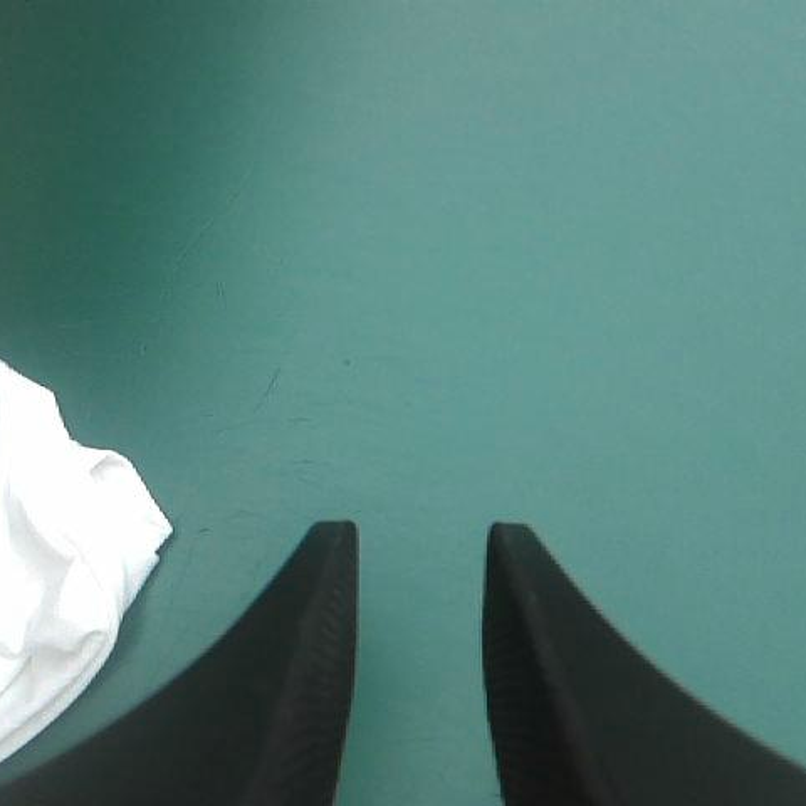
Does reaching the white cloth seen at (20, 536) mean moving the hand left or right?
Answer: left
What distance is the white cloth from the camera at in centimeters? No need to be exact. Just the number.
Answer: 38
